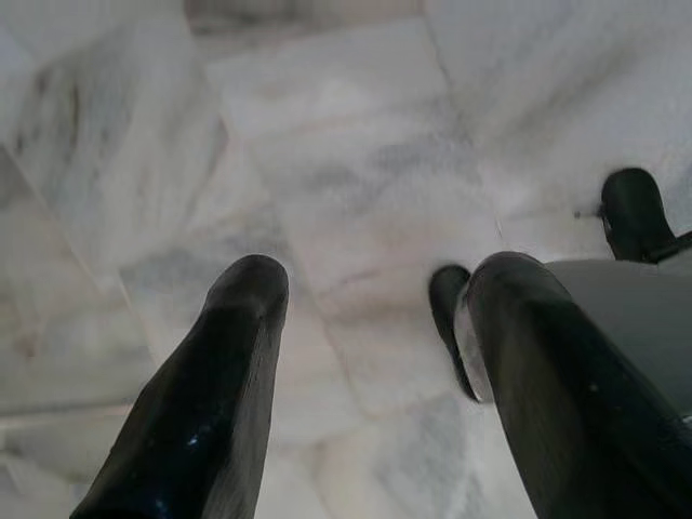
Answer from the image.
Let me know the depth of point (374, 131). Measure in m. Leave out the unit. 0.582
Let me know the depth of point (64, 449). Measure in m. Leave out the unit. 0.743
Let me know the depth of point (64, 245). Measure in m. Leave out the unit. 0.666
Let me know the depth of point (191, 220). Measure in m. Leave out the unit. 0.625
Let me know the depth of point (598, 213). Measure in m. Leave out the unit. 0.564
Let me know the depth of point (476, 433). Measure in m. Leave out the unit. 0.610
What's the distance to point (159, 197) from the camera position (m)? Leave out the unit. 0.628
I need the actual distance from point (159, 197) to point (64, 449), not the on-screen one. Measure in m. Leave out the unit. 0.483
